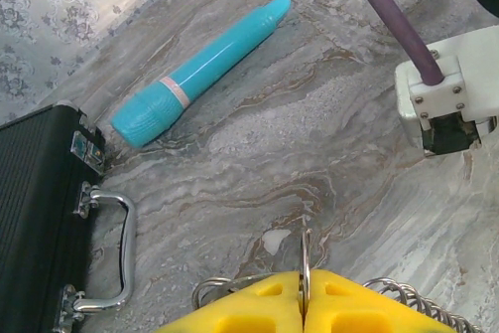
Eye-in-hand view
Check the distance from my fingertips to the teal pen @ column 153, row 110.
31.1 cm

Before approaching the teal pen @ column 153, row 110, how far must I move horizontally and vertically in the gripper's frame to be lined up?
13.8 cm left, 5.3 cm down

